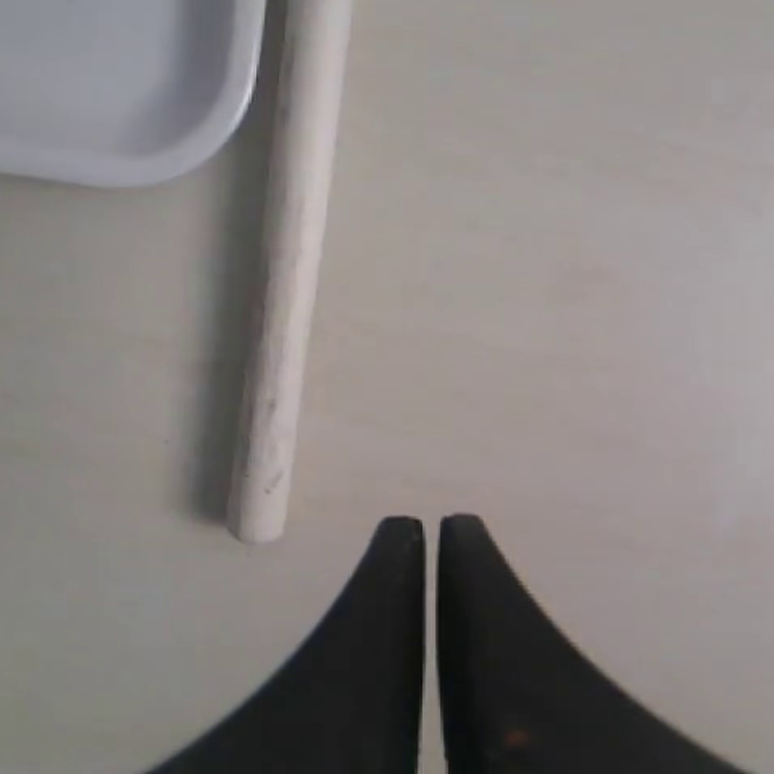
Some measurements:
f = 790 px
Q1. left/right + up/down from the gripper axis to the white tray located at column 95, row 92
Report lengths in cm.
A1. left: 7.5 centimeters, up: 6.6 centimeters

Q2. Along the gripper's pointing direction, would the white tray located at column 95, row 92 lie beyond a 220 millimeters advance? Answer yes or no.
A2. no

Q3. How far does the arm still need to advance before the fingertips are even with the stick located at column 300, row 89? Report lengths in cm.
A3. 9.7 centimeters

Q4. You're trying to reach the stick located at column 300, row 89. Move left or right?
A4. left

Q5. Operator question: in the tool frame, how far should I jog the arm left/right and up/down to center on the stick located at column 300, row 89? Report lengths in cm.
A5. left: 3.0 centimeters, up: 6.7 centimeters

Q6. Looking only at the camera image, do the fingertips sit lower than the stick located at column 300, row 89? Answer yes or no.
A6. yes

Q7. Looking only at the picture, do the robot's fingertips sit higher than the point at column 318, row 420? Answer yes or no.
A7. no

